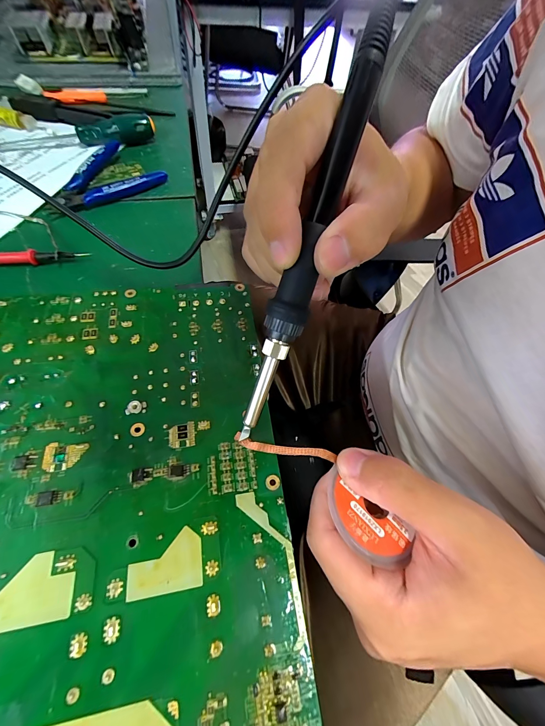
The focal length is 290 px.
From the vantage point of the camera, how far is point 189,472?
5.97 inches

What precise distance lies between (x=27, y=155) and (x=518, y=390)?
53.6 centimetres

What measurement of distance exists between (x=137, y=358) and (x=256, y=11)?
116.6 cm

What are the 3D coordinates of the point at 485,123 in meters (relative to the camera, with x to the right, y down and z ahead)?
(0.172, -0.193, 0.231)

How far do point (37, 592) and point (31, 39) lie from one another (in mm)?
707

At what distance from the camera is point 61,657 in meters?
0.115

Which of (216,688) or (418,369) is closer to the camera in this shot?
(216,688)

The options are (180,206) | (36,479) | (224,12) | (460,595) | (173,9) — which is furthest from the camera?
(224,12)

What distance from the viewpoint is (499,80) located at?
0.215 metres

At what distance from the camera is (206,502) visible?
145mm

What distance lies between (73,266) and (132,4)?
0.614 metres

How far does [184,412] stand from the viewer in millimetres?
168

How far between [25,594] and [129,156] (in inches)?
16.43

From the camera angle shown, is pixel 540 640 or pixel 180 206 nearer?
pixel 540 640

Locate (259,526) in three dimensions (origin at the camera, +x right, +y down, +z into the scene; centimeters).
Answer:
(-0.7, 8.2, 14.3)

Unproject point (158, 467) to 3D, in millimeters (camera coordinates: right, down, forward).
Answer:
(-60, 55, 151)

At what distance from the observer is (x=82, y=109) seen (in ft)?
1.206

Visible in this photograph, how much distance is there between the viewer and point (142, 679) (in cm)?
11.4

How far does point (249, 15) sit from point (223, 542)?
49.41 inches

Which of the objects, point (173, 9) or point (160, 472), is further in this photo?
point (173, 9)

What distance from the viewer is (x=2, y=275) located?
0.250 metres

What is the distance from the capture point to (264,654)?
12.0 centimetres

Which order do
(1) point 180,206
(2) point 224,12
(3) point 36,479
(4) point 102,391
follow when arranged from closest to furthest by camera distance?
(3) point 36,479 < (4) point 102,391 < (1) point 180,206 < (2) point 224,12
